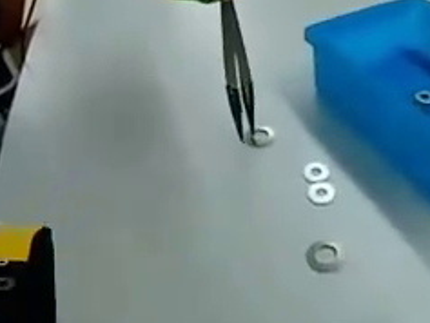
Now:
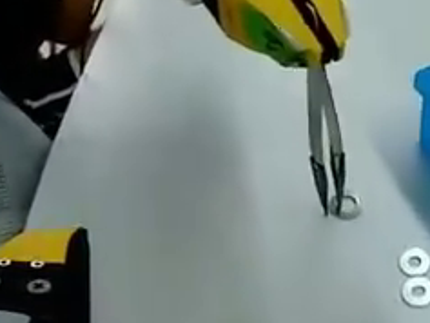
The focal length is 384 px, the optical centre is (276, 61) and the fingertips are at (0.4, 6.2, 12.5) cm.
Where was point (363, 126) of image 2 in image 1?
[270, 79]
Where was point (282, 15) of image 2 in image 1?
out of view
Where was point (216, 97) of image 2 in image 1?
[142, 73]
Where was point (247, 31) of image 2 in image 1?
out of view
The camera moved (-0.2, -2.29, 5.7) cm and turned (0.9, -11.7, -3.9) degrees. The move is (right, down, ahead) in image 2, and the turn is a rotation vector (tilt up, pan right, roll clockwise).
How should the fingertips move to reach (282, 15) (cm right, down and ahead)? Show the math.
Same point in image 1: out of view, so can't triangulate
Depth ≈ 13.6 cm
Right of the camera = (x - centre x) * depth / focal length = (282 - 276) * 13.6 / 384 = 0.2 cm
Down from the camera = (y - centre y) * depth / focal length = (15 - 61) * 13.6 / 384 = -1.6 cm
Offset = (right, down, depth) - fingertips = (0.2, -1.6, 13.6) - (0.4, 6.2, 12.5) = (-0.2, -7.8, 1.1) cm
Between the fingers? no
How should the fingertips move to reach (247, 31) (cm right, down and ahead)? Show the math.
Same point in image 1: out of view, so can't triangulate
Depth ≈ 14.6 cm
Right of the camera = (x - centre x) * depth / focal length = (247 - 276) * 14.6 / 384 = -1.1 cm
Down from the camera = (y - centre y) * depth / focal length = (31 - 61) * 14.6 / 384 = -1.1 cm
Offset = (right, down, depth) - fingertips = (-1.1, -1.1, 14.6) - (0.4, 6.2, 12.5) = (-1.5, -7.3, 2.1) cm
Between the fingers? no
